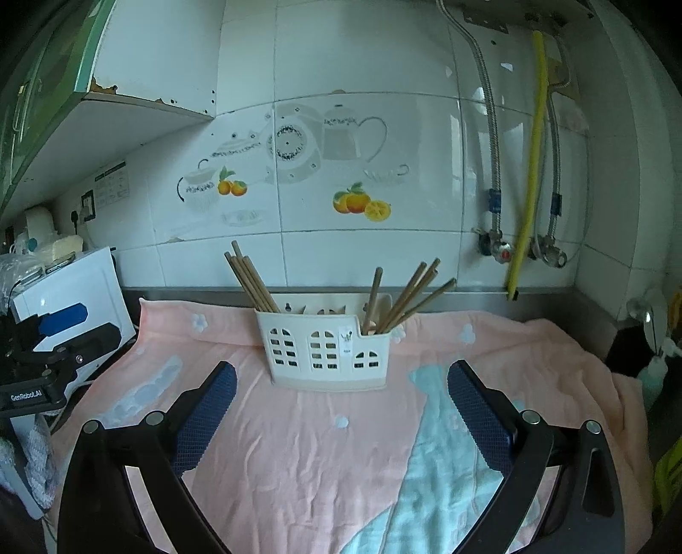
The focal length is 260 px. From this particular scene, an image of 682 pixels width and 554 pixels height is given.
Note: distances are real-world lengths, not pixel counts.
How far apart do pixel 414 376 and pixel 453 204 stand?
30.8 centimetres

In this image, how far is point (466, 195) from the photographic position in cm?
40.6

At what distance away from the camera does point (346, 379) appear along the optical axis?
0.390 meters

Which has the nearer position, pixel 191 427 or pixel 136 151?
pixel 191 427

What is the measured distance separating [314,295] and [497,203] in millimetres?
344

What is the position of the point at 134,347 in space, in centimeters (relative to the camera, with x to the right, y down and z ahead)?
(-50.7, 14.1, 48.8)

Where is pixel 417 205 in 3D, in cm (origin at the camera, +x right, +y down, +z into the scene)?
(13.4, -14.7, 42.5)

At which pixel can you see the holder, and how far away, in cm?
(326, 350), 36.9 cm

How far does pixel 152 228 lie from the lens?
491mm

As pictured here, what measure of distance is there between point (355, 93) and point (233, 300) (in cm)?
46.0

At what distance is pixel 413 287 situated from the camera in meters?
0.297

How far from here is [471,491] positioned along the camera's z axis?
208mm

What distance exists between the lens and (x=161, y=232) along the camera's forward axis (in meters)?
0.493

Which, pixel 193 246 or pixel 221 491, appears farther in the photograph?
pixel 193 246

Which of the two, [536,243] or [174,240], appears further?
[174,240]

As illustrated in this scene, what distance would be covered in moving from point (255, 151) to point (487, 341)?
1.869ft

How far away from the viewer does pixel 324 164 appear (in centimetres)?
41.4

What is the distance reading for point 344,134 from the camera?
389 millimetres
